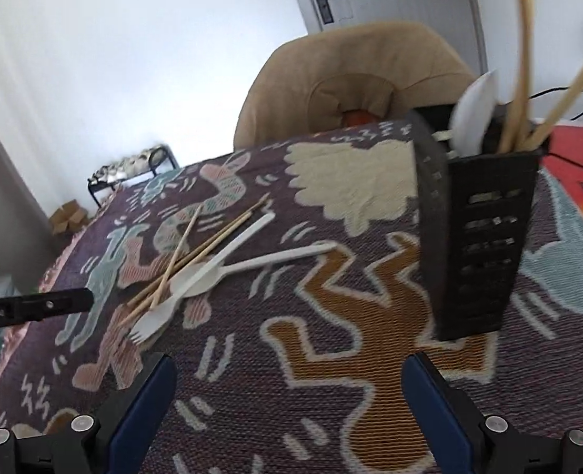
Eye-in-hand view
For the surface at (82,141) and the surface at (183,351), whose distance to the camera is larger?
the surface at (82,141)

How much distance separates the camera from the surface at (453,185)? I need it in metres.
0.117 meters

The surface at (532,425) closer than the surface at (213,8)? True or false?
true

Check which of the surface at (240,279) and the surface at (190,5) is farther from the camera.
the surface at (190,5)

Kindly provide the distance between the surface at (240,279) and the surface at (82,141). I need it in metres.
2.286 meters

